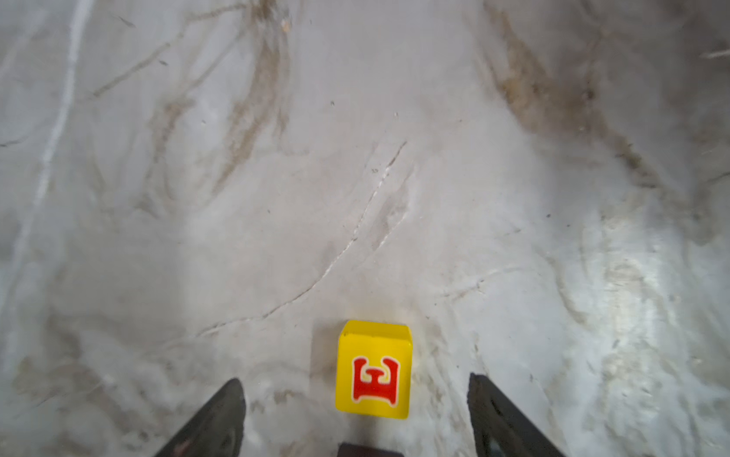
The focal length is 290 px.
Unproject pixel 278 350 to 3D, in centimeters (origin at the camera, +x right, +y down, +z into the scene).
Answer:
(-4.0, 5.3, 13.6)

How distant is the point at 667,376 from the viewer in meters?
0.12

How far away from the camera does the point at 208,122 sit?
13.9 centimetres

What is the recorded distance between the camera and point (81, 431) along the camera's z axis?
14.5 centimetres

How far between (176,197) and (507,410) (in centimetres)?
15.5

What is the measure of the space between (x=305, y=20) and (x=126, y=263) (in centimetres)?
14.0

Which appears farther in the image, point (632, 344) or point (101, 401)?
point (101, 401)

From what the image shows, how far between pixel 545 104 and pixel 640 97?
37 mm

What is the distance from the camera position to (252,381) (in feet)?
0.45

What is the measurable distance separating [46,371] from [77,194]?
0.286ft

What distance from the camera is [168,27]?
0.462 feet

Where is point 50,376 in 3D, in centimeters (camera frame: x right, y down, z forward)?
(-16.2, 7.1, 14.7)

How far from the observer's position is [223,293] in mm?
138

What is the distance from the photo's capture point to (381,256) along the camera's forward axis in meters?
0.13

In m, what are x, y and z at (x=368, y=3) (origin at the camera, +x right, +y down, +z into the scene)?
(0.001, -0.095, 0.132)

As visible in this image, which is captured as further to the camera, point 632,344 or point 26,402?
point 26,402

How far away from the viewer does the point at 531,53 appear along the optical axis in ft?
0.41

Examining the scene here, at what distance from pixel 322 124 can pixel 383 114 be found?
0.093ft

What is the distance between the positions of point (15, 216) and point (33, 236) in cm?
1.5

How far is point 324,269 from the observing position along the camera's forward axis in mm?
134
